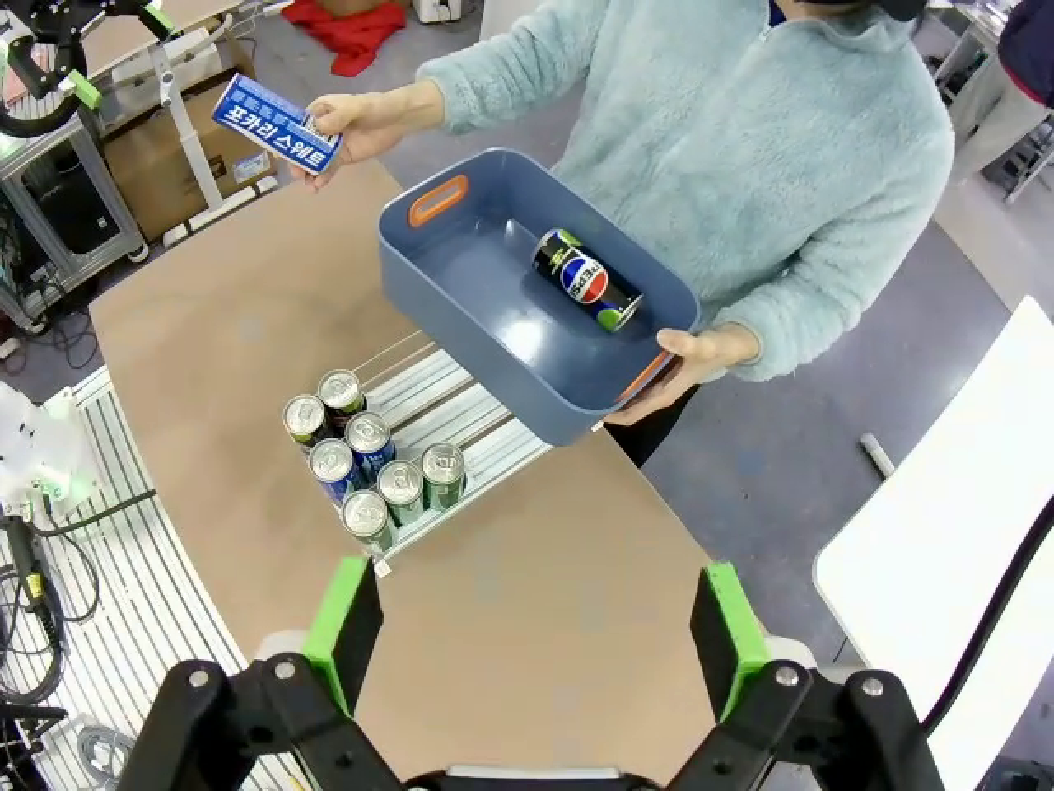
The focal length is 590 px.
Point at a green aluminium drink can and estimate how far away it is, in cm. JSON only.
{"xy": [440, 462], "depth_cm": 66.1}
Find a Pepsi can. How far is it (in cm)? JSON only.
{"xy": [565, 262], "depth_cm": 59.9}
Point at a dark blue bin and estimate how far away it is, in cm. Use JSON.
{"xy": [458, 234], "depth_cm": 64.7}
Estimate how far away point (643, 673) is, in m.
0.722
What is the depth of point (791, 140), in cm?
52.0
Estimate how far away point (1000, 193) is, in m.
2.783
